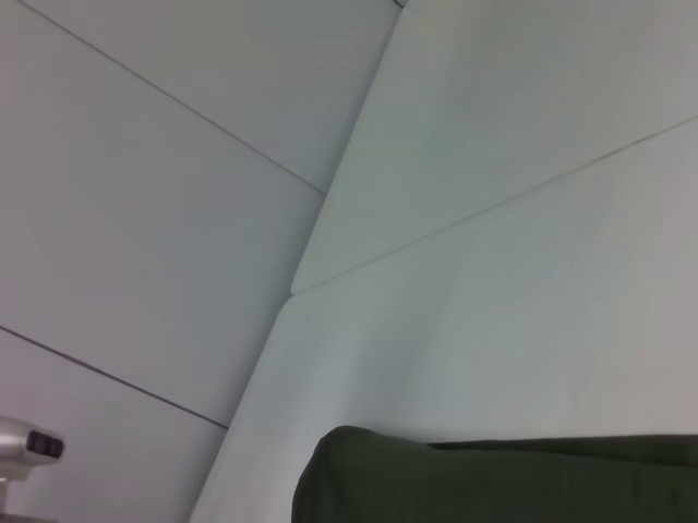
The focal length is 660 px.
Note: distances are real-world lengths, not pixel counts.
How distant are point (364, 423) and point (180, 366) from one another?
0.422m

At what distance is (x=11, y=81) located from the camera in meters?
0.878

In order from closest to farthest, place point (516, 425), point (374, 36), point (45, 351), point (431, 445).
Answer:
1. point (516, 425)
2. point (431, 445)
3. point (45, 351)
4. point (374, 36)

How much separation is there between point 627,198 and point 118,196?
0.704 metres

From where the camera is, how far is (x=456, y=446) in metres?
0.445

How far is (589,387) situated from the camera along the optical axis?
370mm

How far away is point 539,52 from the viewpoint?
2.105 feet

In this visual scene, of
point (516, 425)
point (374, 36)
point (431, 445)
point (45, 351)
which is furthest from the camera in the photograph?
point (374, 36)

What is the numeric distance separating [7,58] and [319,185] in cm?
46.9

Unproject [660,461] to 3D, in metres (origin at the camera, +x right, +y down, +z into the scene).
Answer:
(0.141, 0.092, 0.309)

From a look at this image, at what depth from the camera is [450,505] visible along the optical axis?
0.417 m

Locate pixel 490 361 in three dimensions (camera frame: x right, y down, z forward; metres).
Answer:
(0.093, 0.068, 0.459)

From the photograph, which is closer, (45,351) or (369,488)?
(369,488)

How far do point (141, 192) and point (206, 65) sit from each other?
0.769 ft

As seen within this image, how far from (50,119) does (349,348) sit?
21.10 inches

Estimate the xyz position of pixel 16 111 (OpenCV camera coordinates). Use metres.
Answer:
(-0.444, -0.200, 0.874)

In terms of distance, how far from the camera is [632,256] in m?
0.394

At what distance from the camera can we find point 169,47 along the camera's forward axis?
99.9 cm

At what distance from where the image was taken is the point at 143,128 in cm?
95.4

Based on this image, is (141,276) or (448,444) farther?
(141,276)

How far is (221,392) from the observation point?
0.930 metres

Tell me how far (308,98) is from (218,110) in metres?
0.160

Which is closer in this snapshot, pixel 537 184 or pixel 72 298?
pixel 537 184
